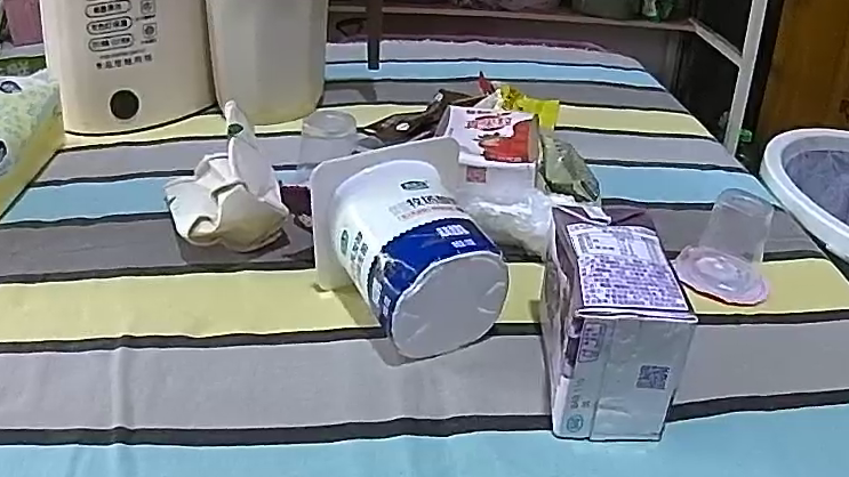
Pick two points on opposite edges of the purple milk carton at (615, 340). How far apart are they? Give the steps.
Actual size ~ 7.2 cm
Edges: (609, 441), (624, 224)
Apparent size = sqrt((624 - 609)**2 + (441 - 224)**2) = 218 px
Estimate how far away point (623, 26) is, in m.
1.427
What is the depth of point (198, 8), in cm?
40.2
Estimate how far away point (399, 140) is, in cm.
39.9
